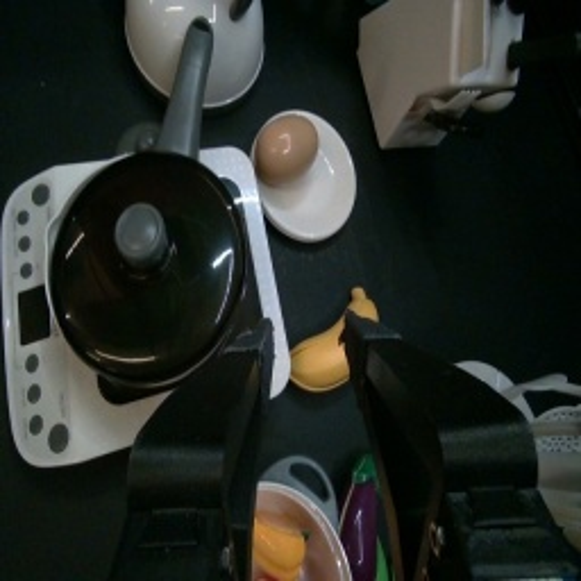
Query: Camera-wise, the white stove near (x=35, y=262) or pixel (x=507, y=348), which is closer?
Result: white stove near (x=35, y=262)
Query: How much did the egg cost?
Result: The photo can't show what the egg cost.
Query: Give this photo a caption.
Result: A gripper closing in on a toy banana in a play kitchen scene.
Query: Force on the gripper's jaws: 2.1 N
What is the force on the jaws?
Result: 2.1 N
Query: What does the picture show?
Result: A black gripper reaches toward a toy banana on a dark surface, among a lidded pan on a white toy stove, a brown egg on a white dish, a toy eggplant and other kitchen items.
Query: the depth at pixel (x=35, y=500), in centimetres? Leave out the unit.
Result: 23.2
